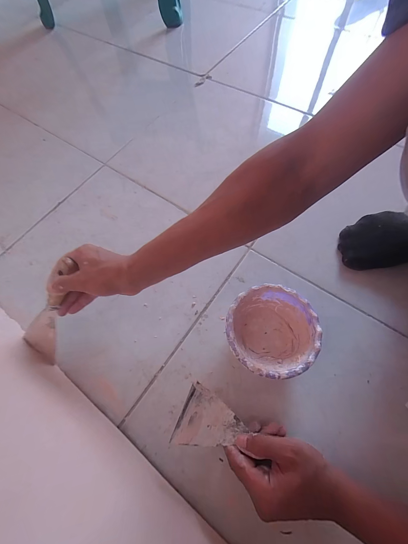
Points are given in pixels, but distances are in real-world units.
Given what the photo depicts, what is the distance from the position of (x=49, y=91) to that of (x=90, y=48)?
235mm

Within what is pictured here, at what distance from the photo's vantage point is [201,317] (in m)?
0.390

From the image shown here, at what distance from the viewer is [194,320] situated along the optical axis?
1.274 ft

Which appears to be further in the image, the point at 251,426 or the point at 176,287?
the point at 176,287

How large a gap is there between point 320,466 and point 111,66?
3.553 feet

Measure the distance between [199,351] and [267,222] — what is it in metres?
0.224

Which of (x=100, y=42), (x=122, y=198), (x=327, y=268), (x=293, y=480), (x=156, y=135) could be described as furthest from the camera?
(x=100, y=42)

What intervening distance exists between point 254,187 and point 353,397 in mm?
326

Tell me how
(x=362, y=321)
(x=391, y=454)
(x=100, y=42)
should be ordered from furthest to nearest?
(x=100, y=42) → (x=362, y=321) → (x=391, y=454)

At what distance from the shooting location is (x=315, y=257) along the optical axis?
42.2 centimetres

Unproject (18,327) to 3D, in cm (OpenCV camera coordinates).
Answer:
(-31.9, 9.6, 39.3)

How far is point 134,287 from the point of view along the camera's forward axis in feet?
1.035

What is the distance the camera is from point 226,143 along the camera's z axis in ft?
1.819

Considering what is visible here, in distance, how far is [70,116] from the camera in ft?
2.069

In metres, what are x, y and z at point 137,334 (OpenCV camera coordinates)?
(-0.112, 0.105, 0.385)

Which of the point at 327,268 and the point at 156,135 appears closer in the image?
the point at 327,268

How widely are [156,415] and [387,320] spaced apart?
0.392m

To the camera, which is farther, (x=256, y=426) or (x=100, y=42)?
(x=100, y=42)

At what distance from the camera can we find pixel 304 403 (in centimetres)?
32.9

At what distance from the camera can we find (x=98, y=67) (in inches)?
28.97

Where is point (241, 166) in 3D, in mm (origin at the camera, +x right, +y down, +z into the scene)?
(45, -126, 275)

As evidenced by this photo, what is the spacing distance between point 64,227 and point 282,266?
0.445 m

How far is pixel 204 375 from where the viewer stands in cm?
35.2
